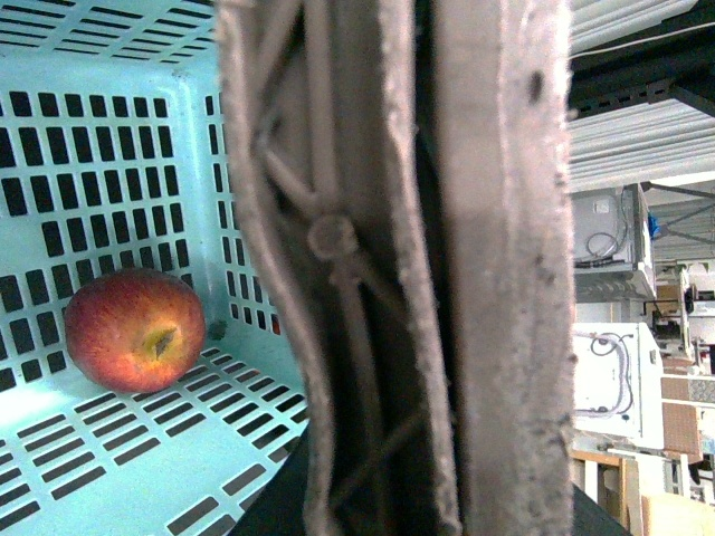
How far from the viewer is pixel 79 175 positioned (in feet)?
0.859

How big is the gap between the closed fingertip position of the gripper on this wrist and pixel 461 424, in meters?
0.048

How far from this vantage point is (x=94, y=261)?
0.276m

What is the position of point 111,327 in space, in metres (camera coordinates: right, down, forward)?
(-0.129, 0.029, 0.233)

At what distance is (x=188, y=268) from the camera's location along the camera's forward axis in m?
0.319

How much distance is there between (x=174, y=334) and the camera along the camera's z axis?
249mm

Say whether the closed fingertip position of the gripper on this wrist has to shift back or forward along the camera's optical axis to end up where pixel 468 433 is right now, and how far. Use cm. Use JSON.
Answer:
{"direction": "back", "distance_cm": 4.8}

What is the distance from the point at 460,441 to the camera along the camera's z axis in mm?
55

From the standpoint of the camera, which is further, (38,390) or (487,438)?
(38,390)

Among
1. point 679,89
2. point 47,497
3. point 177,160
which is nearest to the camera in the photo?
point 47,497

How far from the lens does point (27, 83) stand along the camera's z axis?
0.773 ft

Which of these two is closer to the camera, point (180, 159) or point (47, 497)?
point (47, 497)

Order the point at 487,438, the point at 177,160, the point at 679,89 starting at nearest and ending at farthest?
the point at 487,438
the point at 177,160
the point at 679,89

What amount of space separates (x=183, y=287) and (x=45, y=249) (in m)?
0.082

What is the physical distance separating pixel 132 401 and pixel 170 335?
0.062 metres

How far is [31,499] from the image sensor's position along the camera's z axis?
0.210 meters

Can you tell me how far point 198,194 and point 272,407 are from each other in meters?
0.156

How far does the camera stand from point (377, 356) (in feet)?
0.190

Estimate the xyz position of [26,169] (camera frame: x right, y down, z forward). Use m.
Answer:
(-0.184, -0.058, 0.246)

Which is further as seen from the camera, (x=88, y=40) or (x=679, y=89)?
(x=679, y=89)

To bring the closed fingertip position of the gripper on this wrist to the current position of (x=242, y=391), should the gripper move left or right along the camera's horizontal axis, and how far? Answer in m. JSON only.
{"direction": "left", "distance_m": 0.082}

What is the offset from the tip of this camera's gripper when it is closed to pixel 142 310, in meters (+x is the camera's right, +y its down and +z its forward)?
(-0.124, -0.001, 0.138)

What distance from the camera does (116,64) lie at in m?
0.259

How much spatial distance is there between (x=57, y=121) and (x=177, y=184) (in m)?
0.077

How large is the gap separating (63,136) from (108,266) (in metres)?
0.080

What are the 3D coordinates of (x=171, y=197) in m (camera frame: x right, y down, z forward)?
(-0.127, -0.052, 0.304)
